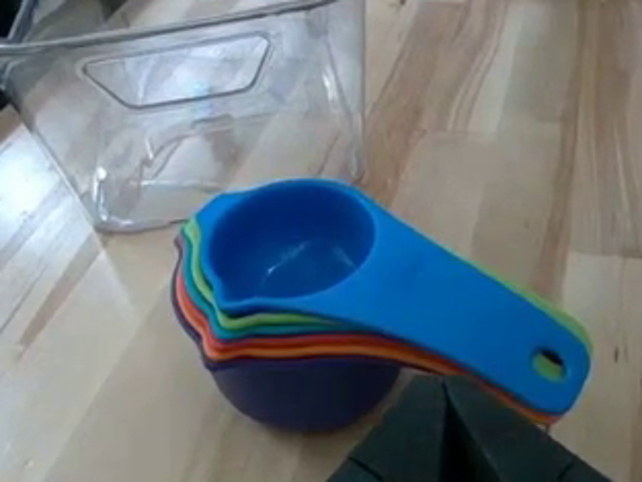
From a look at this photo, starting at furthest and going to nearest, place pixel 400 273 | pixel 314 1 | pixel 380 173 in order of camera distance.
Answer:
pixel 380 173
pixel 314 1
pixel 400 273

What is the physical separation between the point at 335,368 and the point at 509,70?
11.20 inches

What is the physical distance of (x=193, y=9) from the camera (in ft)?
1.800

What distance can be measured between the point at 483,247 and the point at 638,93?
16.5cm

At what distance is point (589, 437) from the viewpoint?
228 mm

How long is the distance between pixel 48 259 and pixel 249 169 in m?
0.109

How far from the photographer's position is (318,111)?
32.5 cm

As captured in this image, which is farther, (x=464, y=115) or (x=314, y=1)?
(x=464, y=115)

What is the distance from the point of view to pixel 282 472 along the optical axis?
0.776ft

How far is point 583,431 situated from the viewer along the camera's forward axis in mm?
230

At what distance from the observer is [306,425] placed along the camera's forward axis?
0.240 metres

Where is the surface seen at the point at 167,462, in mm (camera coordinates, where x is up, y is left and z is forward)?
(-82, 56, 247)

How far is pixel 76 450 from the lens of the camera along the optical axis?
257 mm

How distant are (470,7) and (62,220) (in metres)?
0.324

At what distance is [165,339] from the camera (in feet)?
0.962

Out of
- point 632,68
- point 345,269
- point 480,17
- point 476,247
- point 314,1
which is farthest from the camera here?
point 480,17

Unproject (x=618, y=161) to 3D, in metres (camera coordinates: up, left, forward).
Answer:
(0.043, -0.158, 0.342)

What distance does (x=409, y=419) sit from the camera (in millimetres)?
84

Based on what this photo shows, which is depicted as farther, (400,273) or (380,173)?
(380,173)

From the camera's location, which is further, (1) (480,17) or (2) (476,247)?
(1) (480,17)

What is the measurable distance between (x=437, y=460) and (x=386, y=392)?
181mm

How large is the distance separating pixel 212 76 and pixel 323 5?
56mm

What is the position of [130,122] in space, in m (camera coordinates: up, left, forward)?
(0.052, 0.083, 0.306)
